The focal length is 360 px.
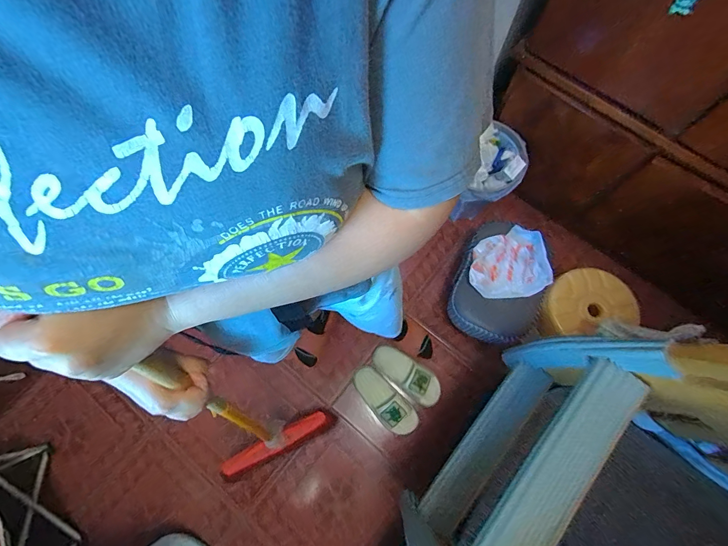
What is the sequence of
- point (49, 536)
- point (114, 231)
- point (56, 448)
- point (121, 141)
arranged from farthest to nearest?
point (56, 448), point (49, 536), point (114, 231), point (121, 141)

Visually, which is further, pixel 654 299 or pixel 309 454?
pixel 654 299

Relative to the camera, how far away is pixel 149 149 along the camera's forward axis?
5.86 inches

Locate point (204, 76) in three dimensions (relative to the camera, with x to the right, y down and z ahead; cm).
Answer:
(-6.2, -7.6, 13.9)

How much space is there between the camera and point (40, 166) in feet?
0.479

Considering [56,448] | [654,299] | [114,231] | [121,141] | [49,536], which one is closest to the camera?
[121,141]

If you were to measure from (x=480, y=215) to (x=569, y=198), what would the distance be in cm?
32.6

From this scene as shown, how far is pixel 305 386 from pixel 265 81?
3.727ft

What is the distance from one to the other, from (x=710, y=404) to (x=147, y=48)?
72.0 centimetres

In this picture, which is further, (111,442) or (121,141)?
(111,442)

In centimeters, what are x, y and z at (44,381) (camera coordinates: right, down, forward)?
(-102.7, 35.1, 115.5)

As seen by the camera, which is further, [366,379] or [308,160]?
[366,379]

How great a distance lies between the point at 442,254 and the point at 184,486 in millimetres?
1110

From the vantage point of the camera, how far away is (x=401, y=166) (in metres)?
0.213

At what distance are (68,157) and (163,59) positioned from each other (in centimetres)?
5.7

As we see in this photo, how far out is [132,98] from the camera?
13.7 cm

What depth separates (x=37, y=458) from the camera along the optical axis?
1067mm

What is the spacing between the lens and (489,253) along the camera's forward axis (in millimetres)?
1039

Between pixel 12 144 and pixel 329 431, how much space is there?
1.149 m

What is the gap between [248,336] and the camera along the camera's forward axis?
431mm

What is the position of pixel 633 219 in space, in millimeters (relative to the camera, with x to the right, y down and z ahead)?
(871, -174, 1144)

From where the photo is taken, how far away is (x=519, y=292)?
103.2cm

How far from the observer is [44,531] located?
99.5cm
